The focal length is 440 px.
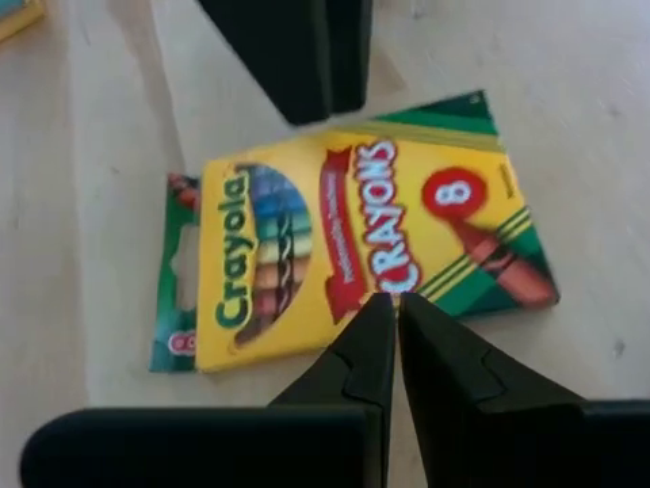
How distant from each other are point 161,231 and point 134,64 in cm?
9.9

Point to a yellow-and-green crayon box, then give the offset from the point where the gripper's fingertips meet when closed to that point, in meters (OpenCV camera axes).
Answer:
(335, 232), offset (-0.016, -0.021, 0.017)

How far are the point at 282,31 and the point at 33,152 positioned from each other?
16.3 cm

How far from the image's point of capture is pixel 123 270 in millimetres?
157

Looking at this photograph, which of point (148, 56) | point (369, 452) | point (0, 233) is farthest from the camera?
point (148, 56)

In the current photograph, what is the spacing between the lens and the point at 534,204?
0.403ft

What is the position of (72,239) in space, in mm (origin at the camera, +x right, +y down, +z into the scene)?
(-93, -2, 171)

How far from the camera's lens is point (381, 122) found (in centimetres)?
13.6

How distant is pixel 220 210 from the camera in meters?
0.142

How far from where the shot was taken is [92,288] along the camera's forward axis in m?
0.158

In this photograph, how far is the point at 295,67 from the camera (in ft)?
0.317

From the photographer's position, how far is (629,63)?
0.133m

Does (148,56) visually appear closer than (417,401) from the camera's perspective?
No

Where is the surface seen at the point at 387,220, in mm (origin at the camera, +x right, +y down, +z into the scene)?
(18, -7, 122)

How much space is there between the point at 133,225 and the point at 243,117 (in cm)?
5.7

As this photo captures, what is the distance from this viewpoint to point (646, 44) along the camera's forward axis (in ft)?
0.441

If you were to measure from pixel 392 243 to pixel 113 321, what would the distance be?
3.73 inches

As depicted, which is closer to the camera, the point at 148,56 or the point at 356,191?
the point at 356,191
